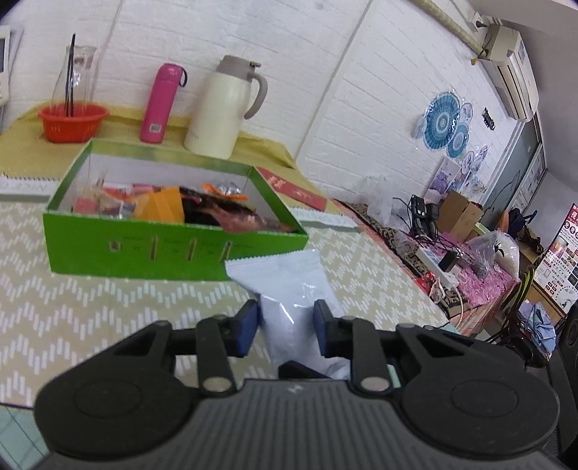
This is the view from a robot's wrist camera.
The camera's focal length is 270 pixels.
Prompt: Quick one: depth of the point at (432,222)? [m] Just the number.
Response: 1.212

Prompt: Which is nearer to the camera, would you say: the point at (496,131) or the point at (471,45)?
Response: point at (471,45)

Prompt: How far apart are the point at (471,45) and the point at (496,131) in real space, point to point? [m] Just the number.
Response: 0.829

Prompt: If I'm looking through this camera, how far away is the point at (67,264)? [m] Just the number.
Response: 0.184

Prompt: Along the viewing direction, how far away is the point at (389,438)? [m] Just the number.
Response: 0.041

Prompt: Which is further into the scene, the point at (150,105) or the point at (519,325)?
Response: point at (519,325)

Prompt: Based on this photo, what's the distance between the point at (150,105) and the point at (389,438)? [m] Just the number.
Response: 0.698

